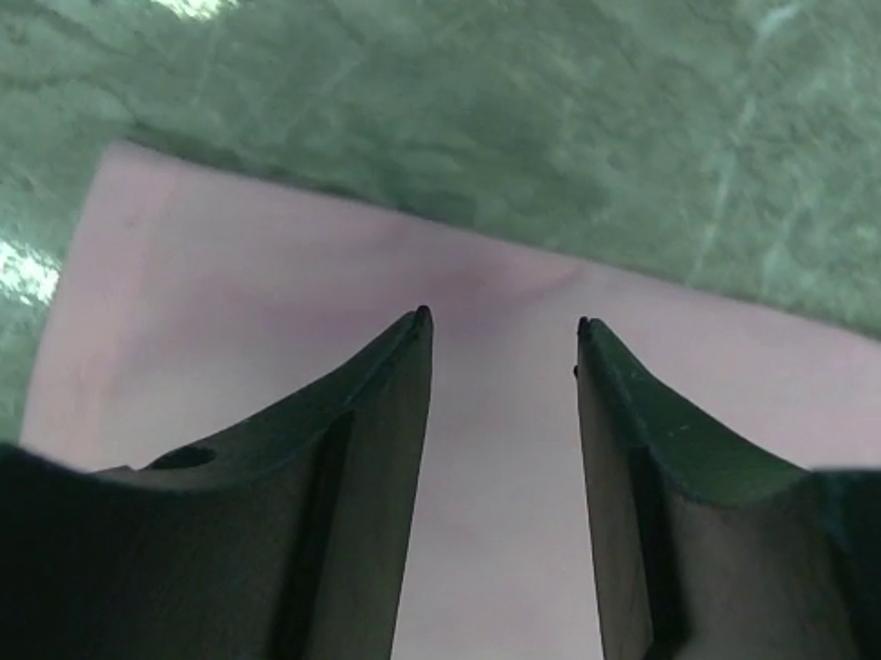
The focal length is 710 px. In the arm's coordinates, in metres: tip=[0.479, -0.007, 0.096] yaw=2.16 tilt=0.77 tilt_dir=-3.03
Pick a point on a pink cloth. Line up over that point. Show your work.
Pink cloth: at (213, 291)
Spot straight below the gripper: (412, 253)
Gap right in the image ≈ -0.057 m
Gap up in the image ≈ -0.006 m
Image right, in the arm's axes = (cos(yaw), sin(yaw)) = (cos(2.16), sin(2.16)) = (-0.556, 0.831)
Image up, in the arm's axes = (-sin(yaw), cos(yaw)) = (-0.831, -0.556)
Move = gap right × image right + gap up × image up = -0.057 × (-0.556, 0.831) + (-0.006) × (-0.831, -0.556) = (0.037, -0.044) m
Target = tip + move = (0.479, -0.007) + (0.037, -0.044) = (0.516, -0.051) m
Distance to move = √(0.037² + (-0.044)²) = 0.057 m
Lined up before moving (within 0.02 m)? 0.057 ≥ 0.02, so no
